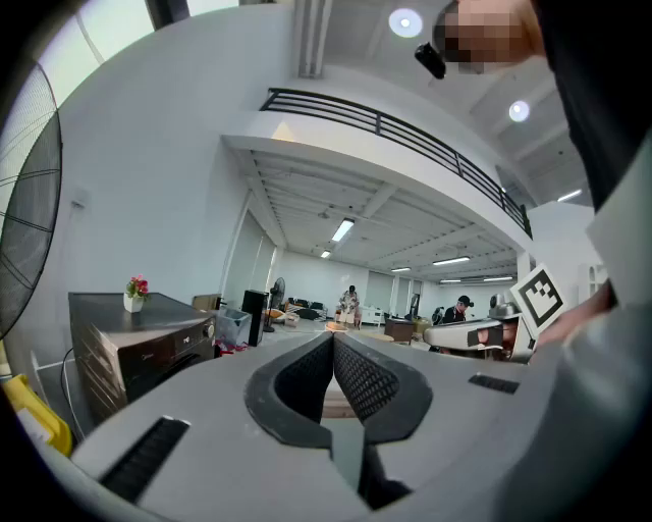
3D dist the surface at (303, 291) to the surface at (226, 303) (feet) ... 14.6
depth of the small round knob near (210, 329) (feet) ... 2.1
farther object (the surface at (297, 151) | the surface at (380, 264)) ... surface at (380, 264)
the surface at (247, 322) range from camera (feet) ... 6.3
